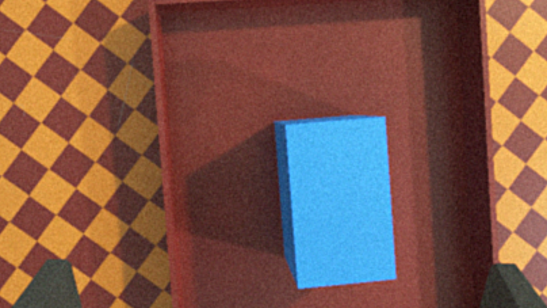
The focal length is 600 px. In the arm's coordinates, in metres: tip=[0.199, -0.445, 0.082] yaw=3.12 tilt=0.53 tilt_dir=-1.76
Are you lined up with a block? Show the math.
Block: pixel (336, 200)
Where the gripper would land: (247, 189)
Gap right in the image ≈ 0.035 m
Gap up in the image ≈ 0.003 m
Image right, in the arm's axes = (cos(yaw), sin(yaw)) = (cos(3.12), sin(3.12)) = (-1.000, 0.022)
Image up, in the arm's axes = (-sin(yaw), cos(yaw)) = (-0.022, -1.000)
Move = gap right · image right + gap up · image up = 0.035 · (-1.000, 0.022) + 0.003 · (-0.022, -1.000) = (-0.035, -0.002) m
Target = tip + move = (0.199, -0.445) + (-0.035, -0.002) = (0.164, -0.447) m
Length of the move = √((-0.035)² + (-0.002)²) = 0.035 m
Lined up (within 0.02 m)? 0.035 ≥ 0.02, so no
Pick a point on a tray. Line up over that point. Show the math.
Tray: pixel (236, 189)
Where the gripper would land: (247, 189)
Gap right in the image ≈ -0.006 m
Gap up in the image ≈ 0.000 m
Image right, in the arm's axes = (cos(yaw), sin(yaw)) = (cos(3.12), sin(3.12)) = (-1.000, 0.022)
Image up, in the arm's axes = (-sin(yaw), cos(yaw)) = (-0.022, -1.000)
Move = gap right · image right + gap up · image up = -0.006 · (-1.000, 0.022) + 0.000 · (-0.022, -1.000) = (0.006, 0.000) m
Target = tip + move = (0.199, -0.445) + (0.006, 0.000) = (0.205, -0.445) m
Length of the move = √(0.006² + 0.000²) = 0.006 m
Lined up before moving (within 0.02 m)? 0.006 < 0.02, so yes
